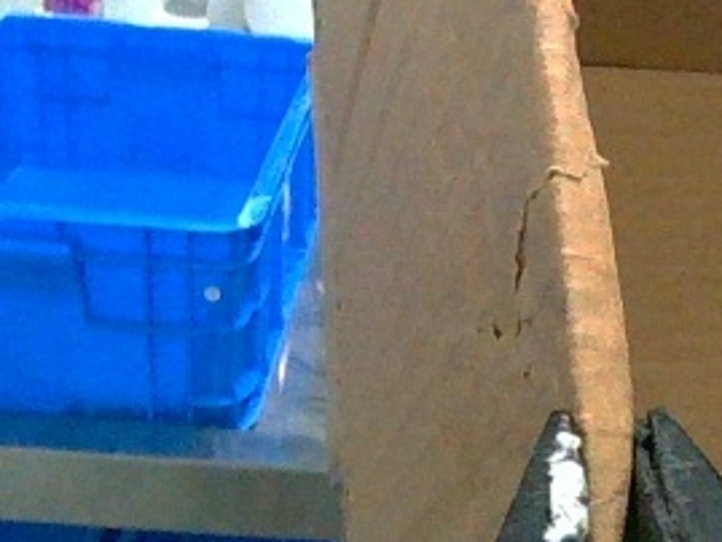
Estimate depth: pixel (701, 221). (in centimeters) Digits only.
34.5

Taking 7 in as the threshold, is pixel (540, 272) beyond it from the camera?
No.

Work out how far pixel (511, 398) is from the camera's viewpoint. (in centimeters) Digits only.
10.9

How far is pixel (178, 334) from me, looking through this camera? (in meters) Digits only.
0.713

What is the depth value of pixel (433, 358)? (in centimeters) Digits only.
14.8

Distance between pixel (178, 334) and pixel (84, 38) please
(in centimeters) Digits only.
45.1

